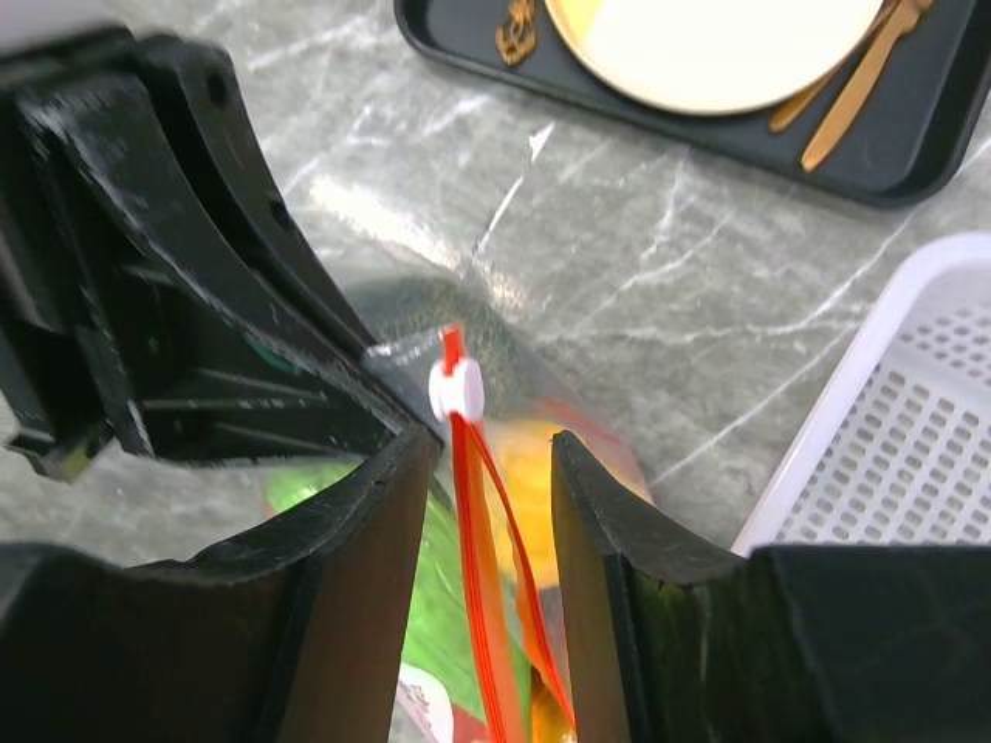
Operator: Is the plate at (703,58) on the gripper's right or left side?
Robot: I'm going with right.
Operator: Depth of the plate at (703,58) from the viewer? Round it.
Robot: Maybe 0.36 meters.
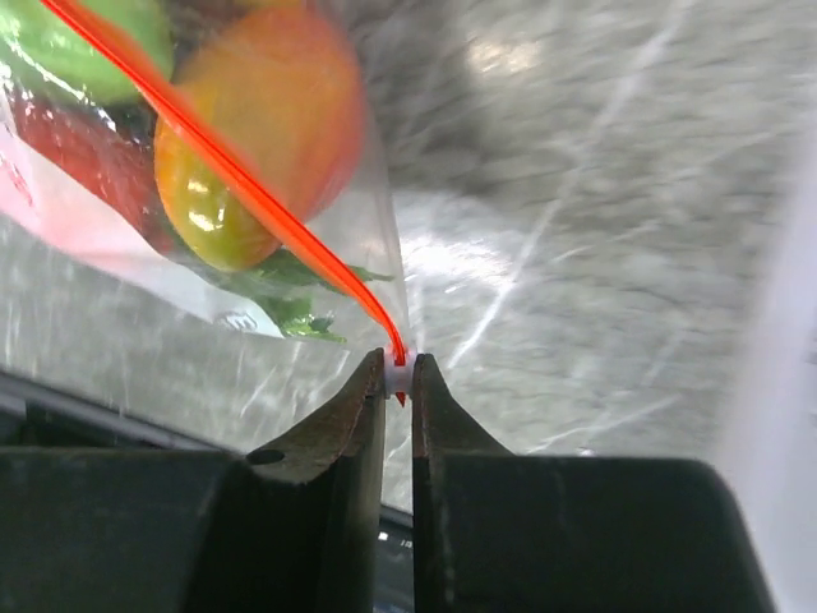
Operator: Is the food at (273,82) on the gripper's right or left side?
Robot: I'm going with left.
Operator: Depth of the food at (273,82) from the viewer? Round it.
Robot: Maybe 0.13 meters.
